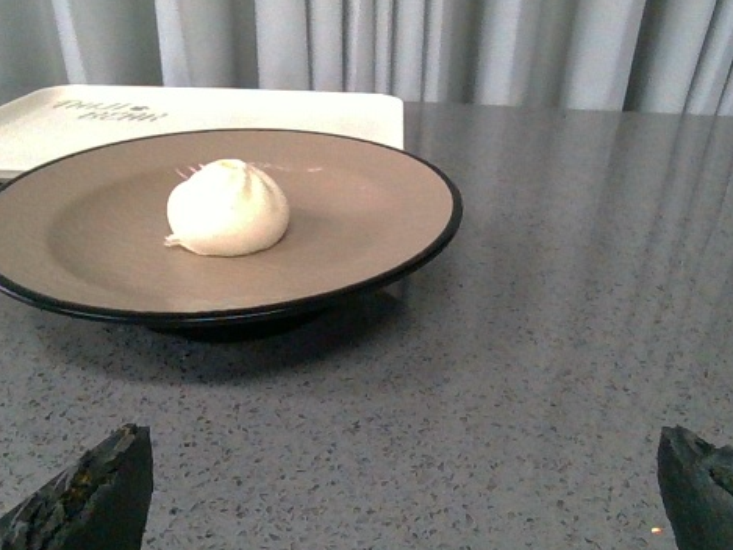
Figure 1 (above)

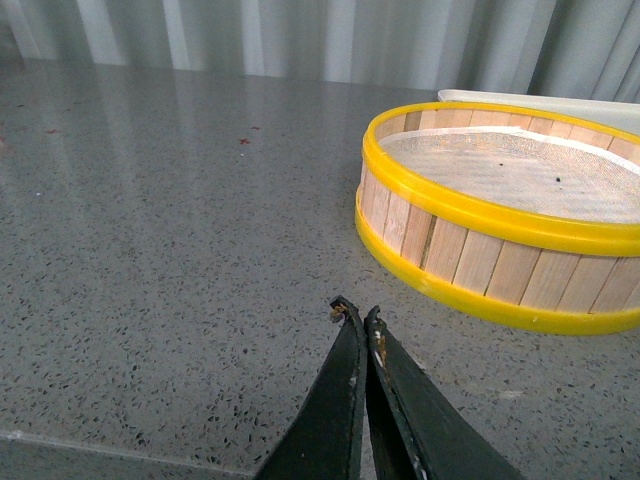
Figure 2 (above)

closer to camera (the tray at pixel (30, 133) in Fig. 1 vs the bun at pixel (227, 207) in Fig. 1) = bun
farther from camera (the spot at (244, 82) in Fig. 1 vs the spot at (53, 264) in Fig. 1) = spot at (244, 82) in Fig. 1
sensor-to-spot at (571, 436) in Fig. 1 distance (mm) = 227
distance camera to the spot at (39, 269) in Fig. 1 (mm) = 248
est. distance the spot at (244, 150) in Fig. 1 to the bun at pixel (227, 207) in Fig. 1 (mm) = 110
